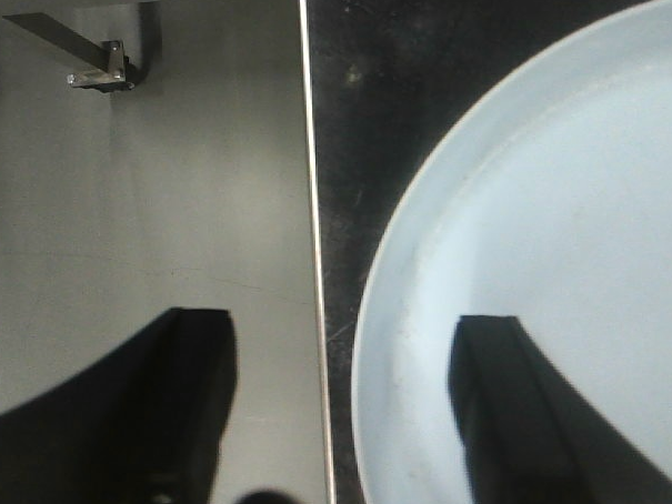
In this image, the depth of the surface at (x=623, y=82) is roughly 0.142 metres.
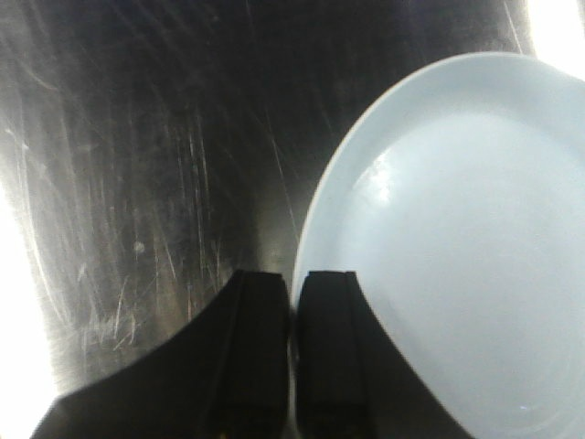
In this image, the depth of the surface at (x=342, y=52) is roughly 0.211 metres.
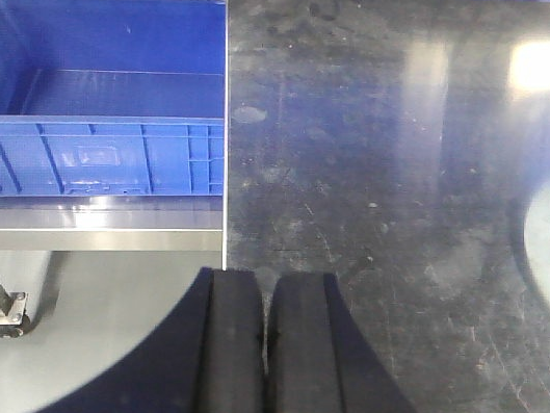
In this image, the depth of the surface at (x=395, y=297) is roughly 0.294 metres.
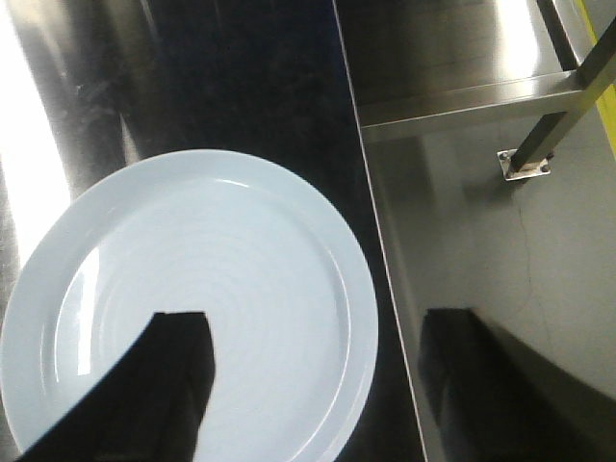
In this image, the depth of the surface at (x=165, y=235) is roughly 0.264 metres.
